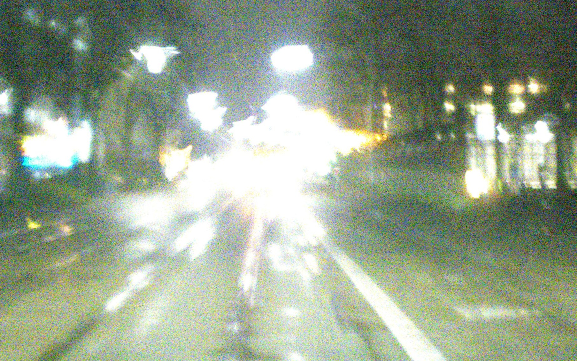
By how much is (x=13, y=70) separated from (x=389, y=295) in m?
31.1

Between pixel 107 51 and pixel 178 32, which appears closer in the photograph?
pixel 107 51

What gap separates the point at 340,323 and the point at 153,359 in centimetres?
264

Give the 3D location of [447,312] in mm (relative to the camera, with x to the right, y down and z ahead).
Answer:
(1676, 1377, 11523)

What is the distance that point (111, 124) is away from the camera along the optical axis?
66957 millimetres

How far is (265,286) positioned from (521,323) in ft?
14.2

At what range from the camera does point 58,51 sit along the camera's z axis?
51.5m

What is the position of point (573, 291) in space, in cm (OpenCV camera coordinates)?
(360, 139, 1389)

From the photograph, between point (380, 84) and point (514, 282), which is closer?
point (514, 282)

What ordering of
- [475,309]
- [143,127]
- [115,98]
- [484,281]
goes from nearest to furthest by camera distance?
[475,309] < [484,281] < [115,98] < [143,127]

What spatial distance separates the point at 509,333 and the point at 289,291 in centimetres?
395

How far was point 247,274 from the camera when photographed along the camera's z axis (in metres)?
15.9

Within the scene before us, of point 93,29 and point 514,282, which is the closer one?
point 514,282

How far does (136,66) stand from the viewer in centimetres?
5179

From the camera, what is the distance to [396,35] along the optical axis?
49.2 metres

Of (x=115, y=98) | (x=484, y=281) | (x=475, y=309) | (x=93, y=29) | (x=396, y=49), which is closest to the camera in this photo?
(x=475, y=309)

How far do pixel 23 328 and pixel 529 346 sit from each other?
15.6 ft

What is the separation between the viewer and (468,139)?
3932 cm

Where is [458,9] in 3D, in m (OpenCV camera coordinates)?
(7.86, -7.84, 50.65)

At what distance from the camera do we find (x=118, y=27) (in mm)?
45729

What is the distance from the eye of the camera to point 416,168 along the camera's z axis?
49.4 metres

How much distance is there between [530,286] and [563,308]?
2.62 m

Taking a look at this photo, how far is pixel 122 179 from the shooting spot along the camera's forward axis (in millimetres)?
65966
